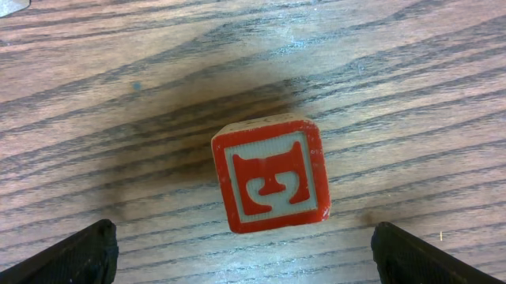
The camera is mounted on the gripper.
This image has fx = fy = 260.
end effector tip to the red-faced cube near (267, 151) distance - 41 millimeters
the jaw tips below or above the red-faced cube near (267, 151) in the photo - below
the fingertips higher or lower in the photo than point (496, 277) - higher
